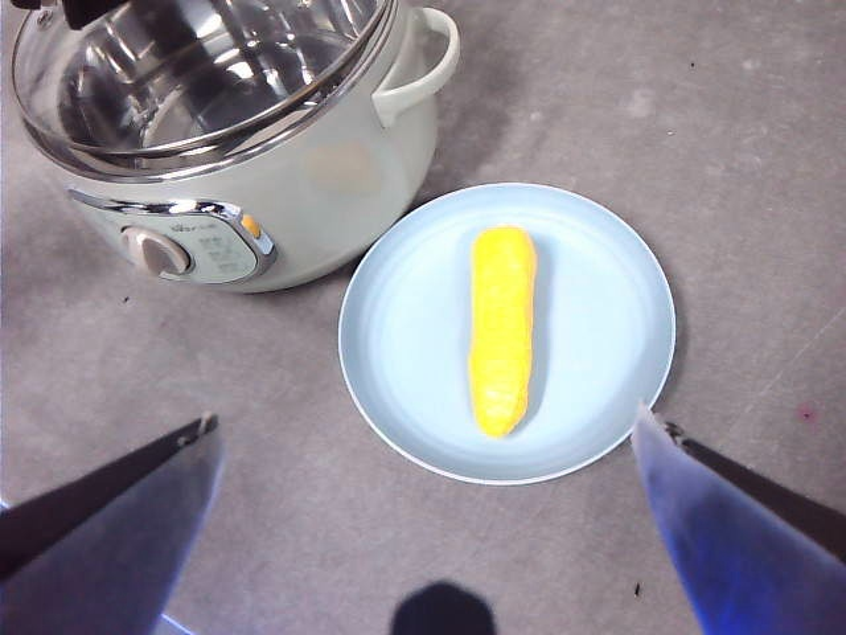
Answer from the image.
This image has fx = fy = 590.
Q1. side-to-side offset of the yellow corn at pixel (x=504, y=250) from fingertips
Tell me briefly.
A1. Should be 1.7 in to the right.

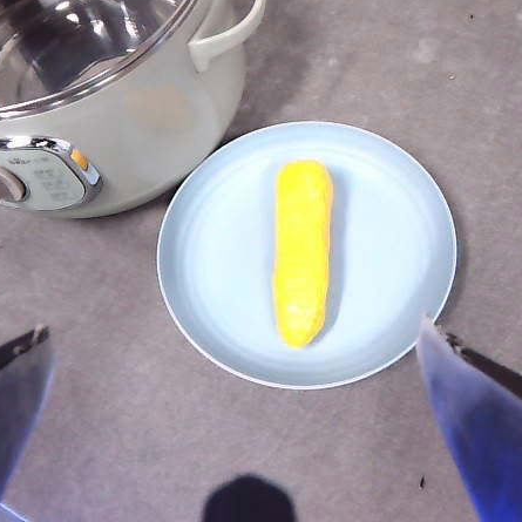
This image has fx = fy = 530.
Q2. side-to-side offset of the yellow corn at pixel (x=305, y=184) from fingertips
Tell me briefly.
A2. Should be 1.8 in to the right.

